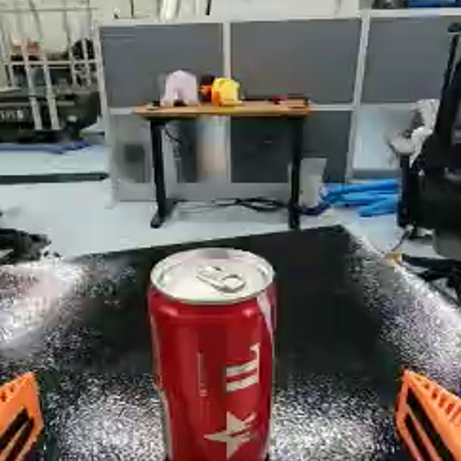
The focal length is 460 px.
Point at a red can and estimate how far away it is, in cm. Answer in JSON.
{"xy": [210, 294], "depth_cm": 18.5}
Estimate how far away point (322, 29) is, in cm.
275.9
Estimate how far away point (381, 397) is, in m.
0.283
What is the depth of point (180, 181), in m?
3.349
